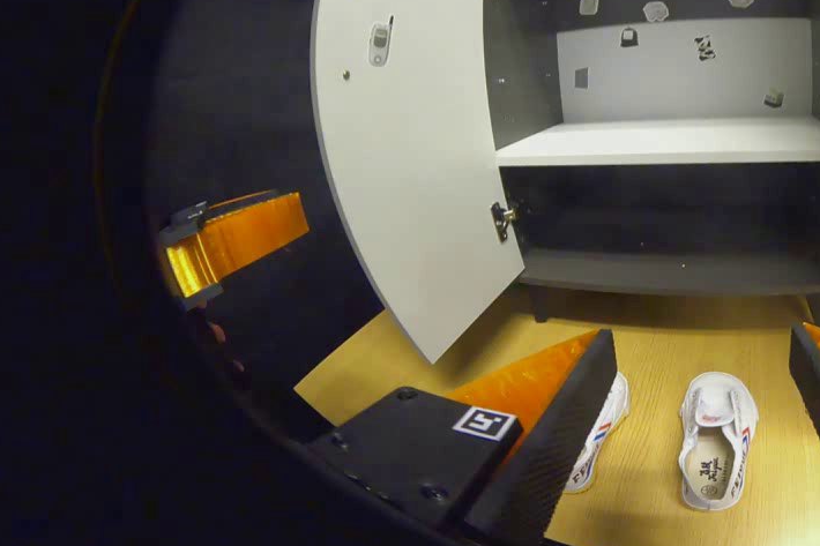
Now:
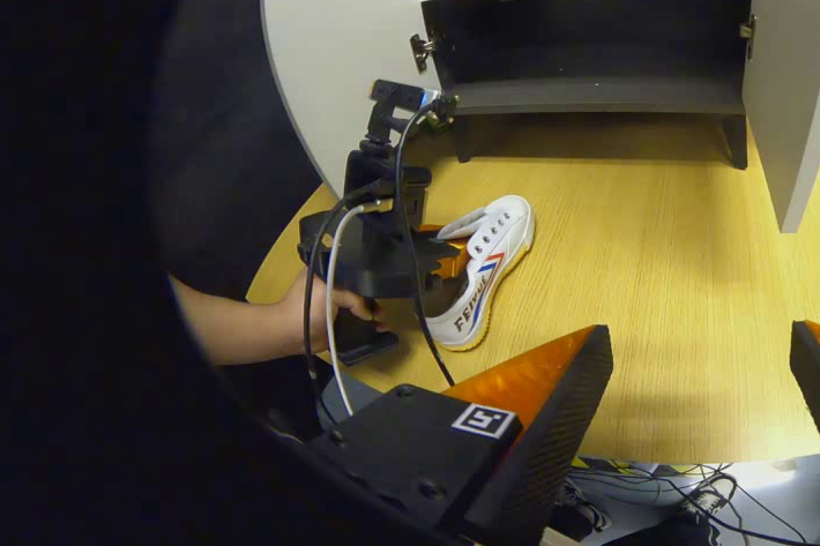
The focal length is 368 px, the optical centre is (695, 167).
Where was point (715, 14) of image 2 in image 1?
[787, 179]
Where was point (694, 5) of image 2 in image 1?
[764, 166]
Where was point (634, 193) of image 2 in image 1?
[724, 365]
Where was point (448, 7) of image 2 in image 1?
[526, 172]
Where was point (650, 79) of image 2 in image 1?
[735, 255]
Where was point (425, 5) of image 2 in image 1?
[503, 170]
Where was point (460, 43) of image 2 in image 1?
[534, 205]
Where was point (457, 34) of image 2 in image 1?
[532, 196]
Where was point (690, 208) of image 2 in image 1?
[779, 378]
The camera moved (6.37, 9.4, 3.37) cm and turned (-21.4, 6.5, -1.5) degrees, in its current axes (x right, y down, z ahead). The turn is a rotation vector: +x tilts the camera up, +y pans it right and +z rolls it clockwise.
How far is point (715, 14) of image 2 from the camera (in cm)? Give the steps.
Same point in image 1: (787, 179)
Lens distortion: too large to triangulate
Depth ≈ 67.8 cm
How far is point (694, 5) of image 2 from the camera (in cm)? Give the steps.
Same point in image 1: (764, 166)
Lens distortion: too large to triangulate
Depth ≈ 66.7 cm
